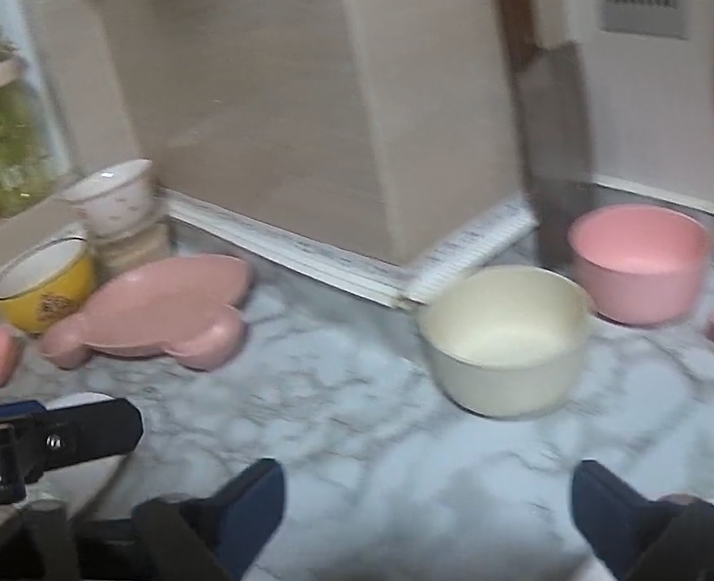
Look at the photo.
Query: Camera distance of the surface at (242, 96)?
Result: Approximately 0.472 meters
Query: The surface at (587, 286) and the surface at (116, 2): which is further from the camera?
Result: The surface at (116, 2)
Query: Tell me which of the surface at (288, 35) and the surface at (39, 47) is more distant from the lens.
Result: The surface at (39, 47)
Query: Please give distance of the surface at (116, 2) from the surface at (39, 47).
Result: Approximately 0.147 meters
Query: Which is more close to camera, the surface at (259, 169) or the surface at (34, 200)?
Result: The surface at (259, 169)
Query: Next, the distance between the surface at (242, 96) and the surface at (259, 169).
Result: Approximately 0.068 meters
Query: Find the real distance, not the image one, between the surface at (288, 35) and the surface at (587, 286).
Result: Approximately 0.285 meters
